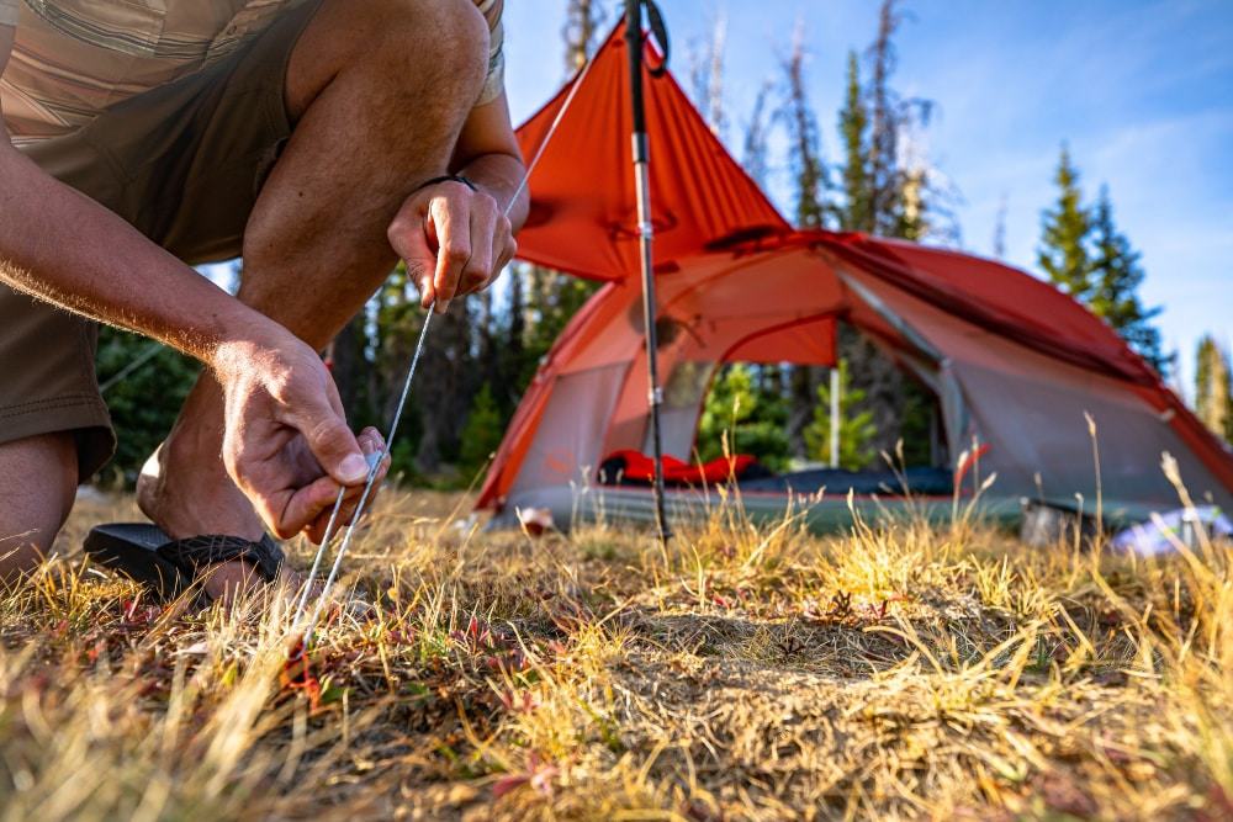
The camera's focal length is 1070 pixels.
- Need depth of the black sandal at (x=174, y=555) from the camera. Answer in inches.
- 49.2 in
